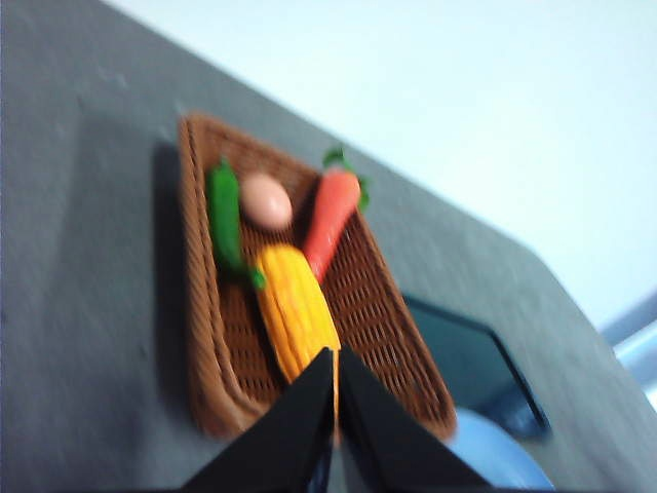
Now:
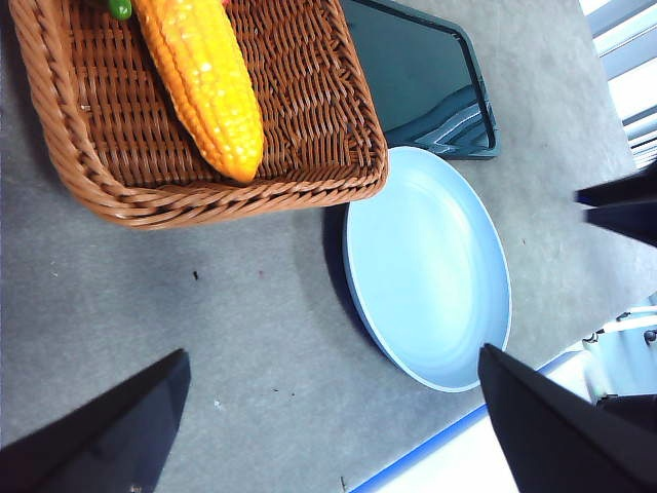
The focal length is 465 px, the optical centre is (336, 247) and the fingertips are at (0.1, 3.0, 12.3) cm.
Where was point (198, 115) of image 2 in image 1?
[297, 360]
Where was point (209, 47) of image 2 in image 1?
[311, 312]
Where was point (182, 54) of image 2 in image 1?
[290, 317]
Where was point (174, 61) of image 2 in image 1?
[283, 321]
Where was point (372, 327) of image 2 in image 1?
out of view
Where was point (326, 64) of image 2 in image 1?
[392, 334]
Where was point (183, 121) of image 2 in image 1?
[282, 367]
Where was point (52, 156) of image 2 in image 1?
[201, 370]
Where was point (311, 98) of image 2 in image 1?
[379, 360]
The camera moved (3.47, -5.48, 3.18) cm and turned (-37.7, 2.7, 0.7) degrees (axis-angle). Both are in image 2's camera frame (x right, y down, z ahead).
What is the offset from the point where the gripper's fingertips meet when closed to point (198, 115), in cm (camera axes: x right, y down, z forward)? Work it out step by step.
Same point in image 1: (297, 360)
Lens distortion: small
Without the rotation = (297, 360) rotated by (37.7, -2.7, -0.7) degrees = (270, 40)
Parallax in y = 40 − 115 = -75 px
Pixels from centre = 40 − 247 = -207 px
Depth = (focal length × move down − pixels from centre × move ahead) ÷ parallax = (465 × (-5.48) − (-207) × 3.18) ÷ (-75) = (-2548.2 − (-658.26)) ÷ (-75) = -1889.94 ÷ (-75) = 25.2 cm
Right of the camera = (x − centre x) × depth ÷ focal length = (198 − 336) × 25.2 ÷ 465 = -7.5 cm
Down from the camera = (y − centre y) × depth ÷ focal length = (115 − 247) × 25.2 ÷ 465 = -7.2 cm
From the fingertips = (right, down, depth) − fingertips = (-7.5, -7.2, 25.2) − (0.1, 3.0, 12.3) = (-7.6, -10.2, 12.9) cm
If I closed now, would that point be between the fingertips? no
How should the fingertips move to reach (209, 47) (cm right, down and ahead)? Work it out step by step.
Same point in image 1: (311, 312)
Lens distortion: small
Without the rotation = (311, 312) rotated by (37.7, -2.7, -0.7) degrees = (282, -19)
Parallax in x = 282 − 209 = 73 px
Pixels from centre = 282 − 336 = -54 px
Depth = (focal length × move right − pixels from centre × move ahead) ÷ parallax = (465 × 3.47 − (-54) × 3.18) ÷ 73 = (1613.55 − (-171.72)) ÷ 73 = 1785.27 ÷ 73 = 24.5 cm
Right of the camera = (x − centre x) × depth ÷ focal length = (209 − 336) × 24.5 ÷ 465 = -6.7 cm
Down from the camera = (y − centre y) × depth ÷ focal length = (47 − 247) × 24.5 ÷ 465 = -10.5 cm
From the fingertips = (right, down, depth) − fingertips = (-6.7, -10.5, 24.5) − (0.1, 3.0, 12.3) = (-6.8, -13.5, 12.2) cm
If I closed now, would that point be between the fingertips? no
